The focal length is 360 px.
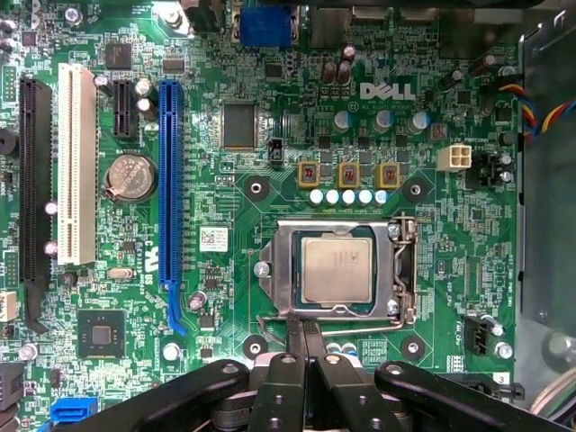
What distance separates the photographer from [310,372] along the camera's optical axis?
119 mm

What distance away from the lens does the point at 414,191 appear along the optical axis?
6.64 inches

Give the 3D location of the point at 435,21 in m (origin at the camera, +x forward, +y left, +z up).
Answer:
(0.165, -0.070, 0.094)

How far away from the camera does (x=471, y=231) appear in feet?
0.557

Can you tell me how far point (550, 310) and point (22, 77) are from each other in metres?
0.265

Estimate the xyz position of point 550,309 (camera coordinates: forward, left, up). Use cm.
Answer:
(16.0, -12.0, -3.9)

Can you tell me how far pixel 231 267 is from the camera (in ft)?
0.550

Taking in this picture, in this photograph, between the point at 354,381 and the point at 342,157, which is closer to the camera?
the point at 354,381

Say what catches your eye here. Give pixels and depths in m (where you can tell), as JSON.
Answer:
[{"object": "cpu", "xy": [335, 271], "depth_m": 0.163}, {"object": "green motherboard", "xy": [226, 226], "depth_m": 0.167}, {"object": "wire retention lever", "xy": [360, 330]}]

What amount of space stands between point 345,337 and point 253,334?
4.3 centimetres

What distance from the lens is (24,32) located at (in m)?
0.163

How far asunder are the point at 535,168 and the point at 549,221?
0.027 meters

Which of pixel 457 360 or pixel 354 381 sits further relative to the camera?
pixel 457 360

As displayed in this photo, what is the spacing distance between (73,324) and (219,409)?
0.345 feet

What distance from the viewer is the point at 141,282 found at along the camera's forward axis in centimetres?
16.7

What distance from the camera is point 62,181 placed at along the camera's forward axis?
150 millimetres

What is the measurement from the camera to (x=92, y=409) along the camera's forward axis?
16.2 centimetres
